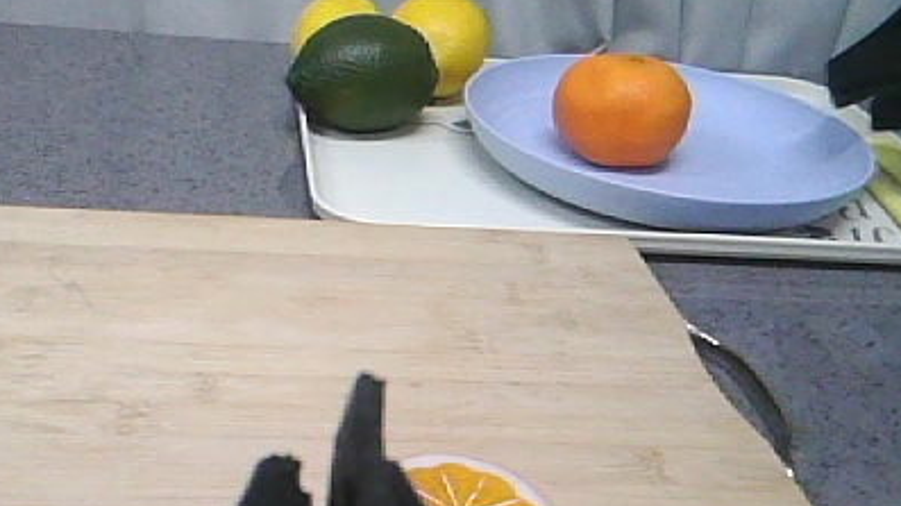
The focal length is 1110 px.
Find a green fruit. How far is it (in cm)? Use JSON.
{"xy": [361, 76], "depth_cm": 62.2}
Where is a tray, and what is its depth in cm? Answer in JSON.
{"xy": [420, 175], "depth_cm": 61.9}
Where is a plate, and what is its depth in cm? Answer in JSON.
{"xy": [759, 164], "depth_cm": 67.3}
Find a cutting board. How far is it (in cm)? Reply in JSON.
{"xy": [48, 405], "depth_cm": 37.8}
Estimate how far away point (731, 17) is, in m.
0.834
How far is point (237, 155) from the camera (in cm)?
62.4
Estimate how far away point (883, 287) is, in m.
0.551
